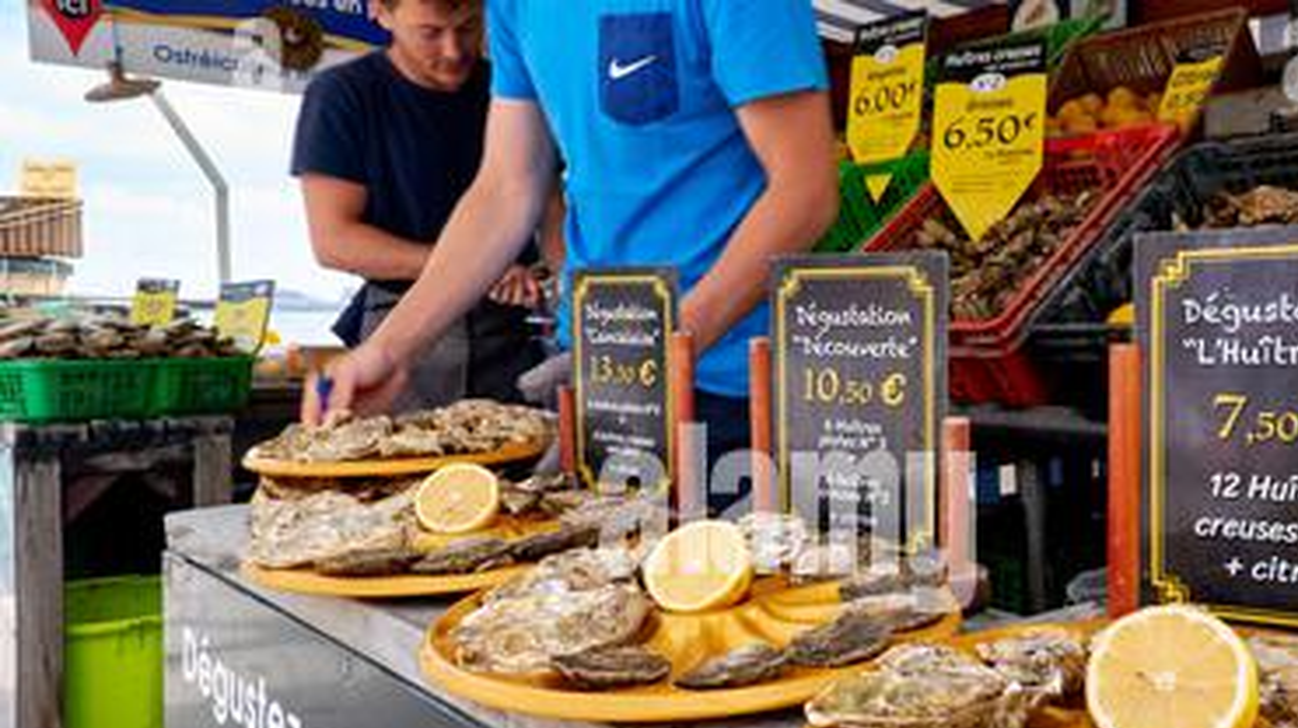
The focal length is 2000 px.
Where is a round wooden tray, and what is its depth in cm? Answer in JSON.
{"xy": [680, 649], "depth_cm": 105.3}
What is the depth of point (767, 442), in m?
1.310
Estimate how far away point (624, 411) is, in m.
1.458
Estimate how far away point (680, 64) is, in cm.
152.4
